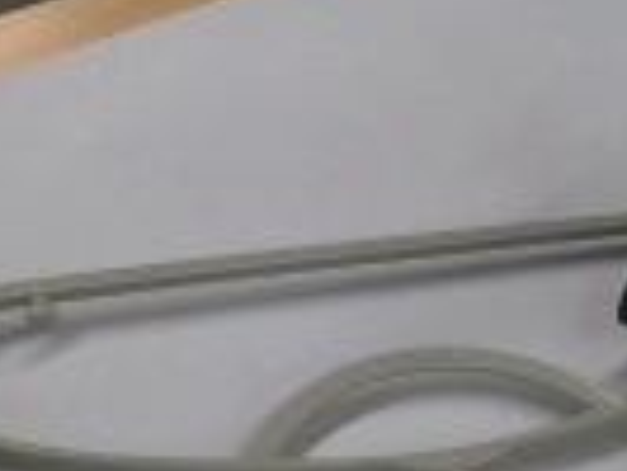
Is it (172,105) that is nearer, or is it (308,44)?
(172,105)

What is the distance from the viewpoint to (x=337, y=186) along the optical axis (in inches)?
16.46

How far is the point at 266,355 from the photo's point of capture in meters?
0.34

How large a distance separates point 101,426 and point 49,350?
0.04 metres

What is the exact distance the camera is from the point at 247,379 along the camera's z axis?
0.33 meters

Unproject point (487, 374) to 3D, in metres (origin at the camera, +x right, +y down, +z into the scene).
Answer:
(0.056, 0.045, 0.331)

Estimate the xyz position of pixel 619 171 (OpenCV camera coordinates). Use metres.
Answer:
(0.128, -0.026, 0.434)

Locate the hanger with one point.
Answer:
[393,454]

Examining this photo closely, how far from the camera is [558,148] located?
446 mm

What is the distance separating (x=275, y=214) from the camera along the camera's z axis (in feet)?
1.32

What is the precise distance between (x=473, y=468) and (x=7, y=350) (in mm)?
158

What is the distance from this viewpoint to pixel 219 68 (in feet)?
1.61

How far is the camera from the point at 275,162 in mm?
431

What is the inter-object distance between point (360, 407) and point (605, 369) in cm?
8.4

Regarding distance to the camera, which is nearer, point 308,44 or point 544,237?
point 544,237

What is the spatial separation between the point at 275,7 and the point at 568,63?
0.15 meters

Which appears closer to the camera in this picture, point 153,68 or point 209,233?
point 209,233

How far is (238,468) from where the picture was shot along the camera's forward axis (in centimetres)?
29.0
